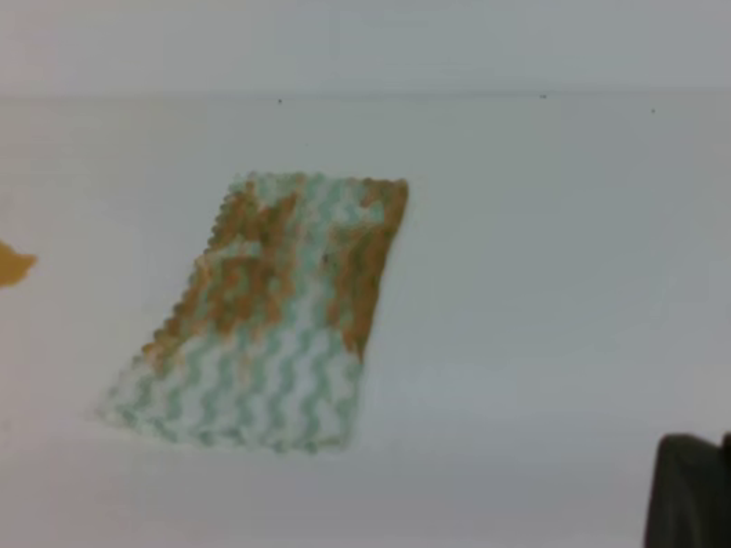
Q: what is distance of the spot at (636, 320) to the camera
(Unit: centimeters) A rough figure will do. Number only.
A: 39
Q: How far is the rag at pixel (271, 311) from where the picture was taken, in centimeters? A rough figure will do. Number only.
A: 40
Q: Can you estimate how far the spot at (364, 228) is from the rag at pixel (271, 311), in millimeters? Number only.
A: 82
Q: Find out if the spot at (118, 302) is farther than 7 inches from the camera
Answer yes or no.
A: Yes
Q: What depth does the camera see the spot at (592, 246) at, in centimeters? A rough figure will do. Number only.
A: 43
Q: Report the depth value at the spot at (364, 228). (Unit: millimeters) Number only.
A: 450
